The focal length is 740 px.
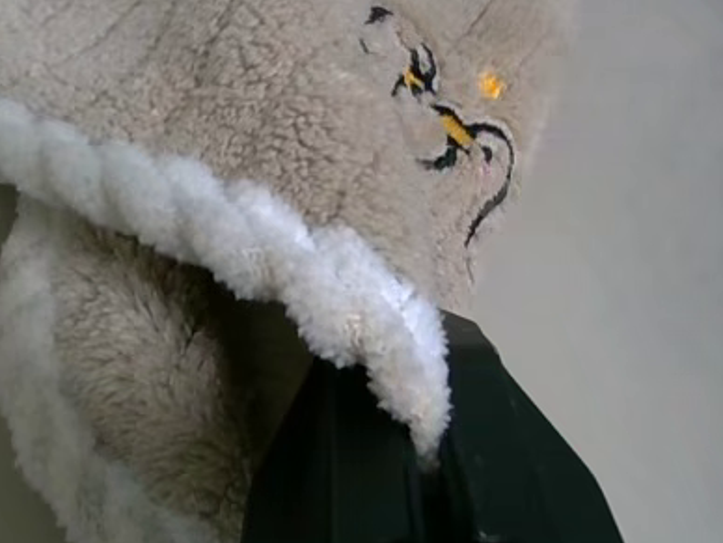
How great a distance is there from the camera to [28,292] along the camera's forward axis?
0.276 feet

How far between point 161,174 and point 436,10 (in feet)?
0.25

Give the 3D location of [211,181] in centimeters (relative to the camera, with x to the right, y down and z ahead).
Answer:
(-1.6, -0.9, 7.6)

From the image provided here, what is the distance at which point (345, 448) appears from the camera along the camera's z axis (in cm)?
6.2

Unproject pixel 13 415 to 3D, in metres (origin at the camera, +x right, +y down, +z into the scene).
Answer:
(-0.040, 0.017, 0.083)

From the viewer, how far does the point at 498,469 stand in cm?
6.3

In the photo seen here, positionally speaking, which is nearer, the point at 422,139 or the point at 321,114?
the point at 321,114

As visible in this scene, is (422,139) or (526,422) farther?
(422,139)

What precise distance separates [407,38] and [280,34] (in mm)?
40

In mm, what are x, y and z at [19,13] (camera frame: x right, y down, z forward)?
(-47, -35, 97)

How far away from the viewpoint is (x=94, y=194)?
0.264ft

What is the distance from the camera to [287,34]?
89 millimetres

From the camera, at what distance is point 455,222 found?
115 millimetres

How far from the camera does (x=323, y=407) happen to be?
0.07 meters

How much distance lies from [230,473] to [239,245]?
0.03 metres

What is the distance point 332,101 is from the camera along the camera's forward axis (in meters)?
0.08

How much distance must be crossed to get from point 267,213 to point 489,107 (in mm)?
73

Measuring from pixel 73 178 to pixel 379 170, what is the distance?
3.4 cm

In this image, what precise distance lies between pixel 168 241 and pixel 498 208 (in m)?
0.07

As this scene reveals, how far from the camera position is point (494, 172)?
128mm

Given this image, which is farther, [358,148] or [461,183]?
[461,183]
